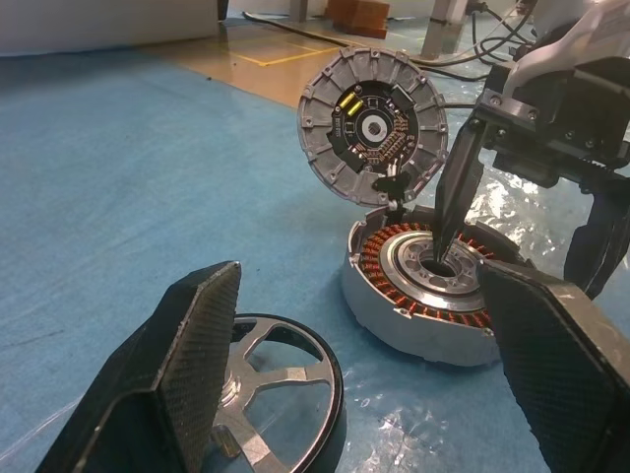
### the camera and the motor housing @ (427, 287) less than 400 millimetres apart?
yes

### the camera and the spot at pixel (441, 220) less than 370 millimetres apart?
yes

### the camera and the spot at pixel (130, 83) less than 300 millimetres apart?
no

### the camera and the spot at pixel (394, 141) less than 390 millimetres apart?
yes

